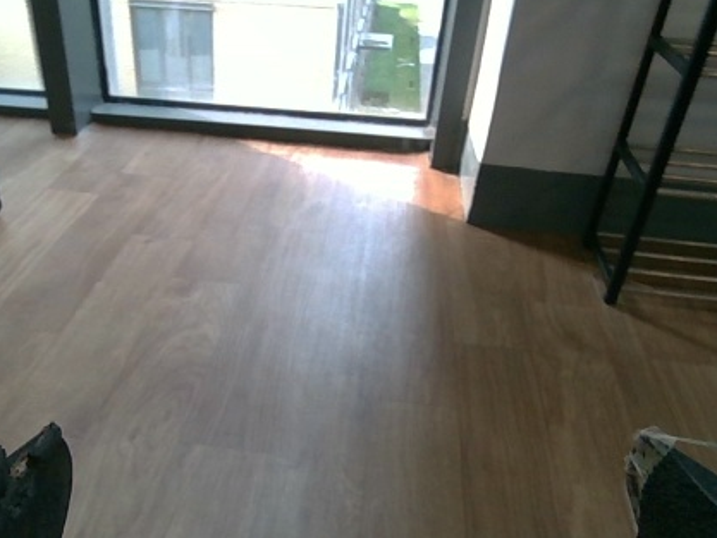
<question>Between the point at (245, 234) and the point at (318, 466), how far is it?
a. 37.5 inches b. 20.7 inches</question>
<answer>b. 20.7 inches</answer>
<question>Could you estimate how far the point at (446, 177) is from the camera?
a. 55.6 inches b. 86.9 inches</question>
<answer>a. 55.6 inches</answer>
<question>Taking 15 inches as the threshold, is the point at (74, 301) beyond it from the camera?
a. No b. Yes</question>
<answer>b. Yes</answer>
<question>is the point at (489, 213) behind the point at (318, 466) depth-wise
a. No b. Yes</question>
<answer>b. Yes</answer>
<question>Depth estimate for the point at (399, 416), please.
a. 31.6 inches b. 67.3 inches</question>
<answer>a. 31.6 inches</answer>
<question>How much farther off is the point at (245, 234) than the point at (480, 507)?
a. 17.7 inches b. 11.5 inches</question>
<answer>a. 17.7 inches</answer>
